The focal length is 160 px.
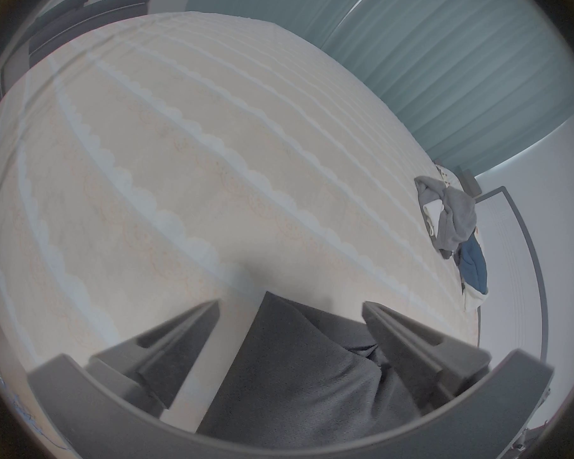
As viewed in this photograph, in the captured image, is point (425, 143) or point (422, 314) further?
point (425, 143)

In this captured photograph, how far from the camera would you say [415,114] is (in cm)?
88.8

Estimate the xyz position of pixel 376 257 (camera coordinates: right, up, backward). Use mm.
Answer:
(108, -34, -182)

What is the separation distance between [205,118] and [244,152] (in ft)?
0.19

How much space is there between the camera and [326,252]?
0.15 m

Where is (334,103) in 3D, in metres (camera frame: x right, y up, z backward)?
(0.103, 0.275, -0.294)

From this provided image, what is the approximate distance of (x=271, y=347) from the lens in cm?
9.1

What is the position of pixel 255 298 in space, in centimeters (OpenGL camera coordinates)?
(-2.2, -4.8, -10.7)

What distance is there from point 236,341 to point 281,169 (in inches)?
5.88

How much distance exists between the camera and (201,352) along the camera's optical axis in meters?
0.08

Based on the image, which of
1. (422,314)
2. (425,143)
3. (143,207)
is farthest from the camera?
(425,143)

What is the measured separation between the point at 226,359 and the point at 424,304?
0.989 feet

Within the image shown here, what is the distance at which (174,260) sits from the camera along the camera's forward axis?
0.298 feet

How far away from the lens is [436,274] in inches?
10.65

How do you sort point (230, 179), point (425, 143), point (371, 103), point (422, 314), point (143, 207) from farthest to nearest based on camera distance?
point (425, 143)
point (371, 103)
point (422, 314)
point (230, 179)
point (143, 207)

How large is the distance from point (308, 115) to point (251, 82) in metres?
0.10

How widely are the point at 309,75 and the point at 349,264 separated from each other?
44.1 cm

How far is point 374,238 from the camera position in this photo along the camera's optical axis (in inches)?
7.53

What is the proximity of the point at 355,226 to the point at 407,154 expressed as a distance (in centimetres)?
52.8

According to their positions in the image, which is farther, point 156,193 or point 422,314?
point 422,314

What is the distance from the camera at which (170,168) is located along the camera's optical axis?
106 mm

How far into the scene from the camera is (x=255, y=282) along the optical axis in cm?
11.1
